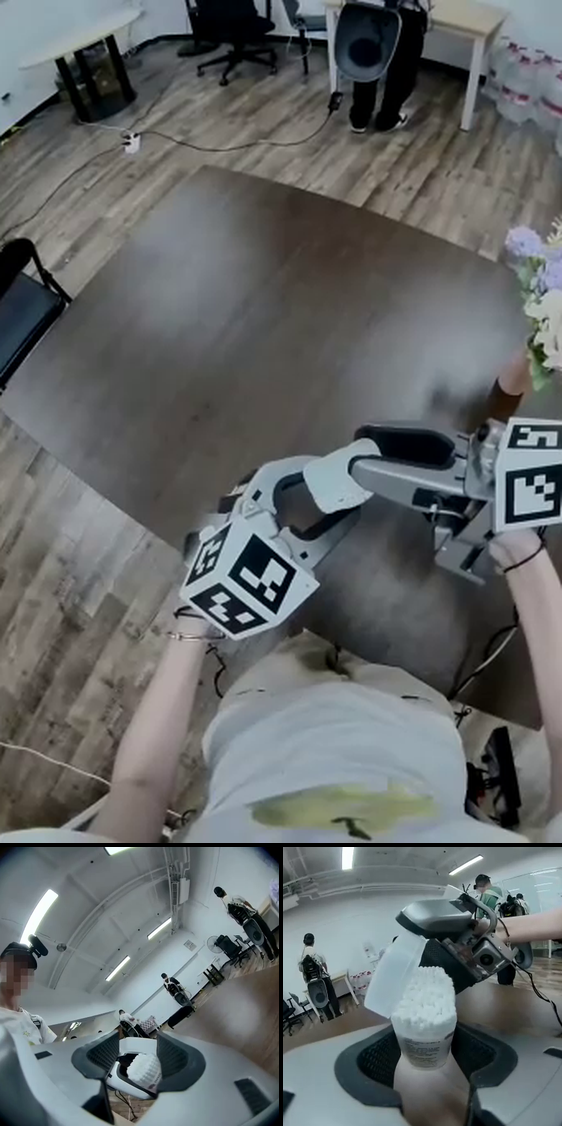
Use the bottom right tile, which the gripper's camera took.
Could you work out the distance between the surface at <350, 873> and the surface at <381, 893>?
about 108 centimeters
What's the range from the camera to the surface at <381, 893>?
about 254 centimeters
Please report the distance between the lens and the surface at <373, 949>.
about 287 centimeters
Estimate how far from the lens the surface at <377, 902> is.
about 256 centimeters
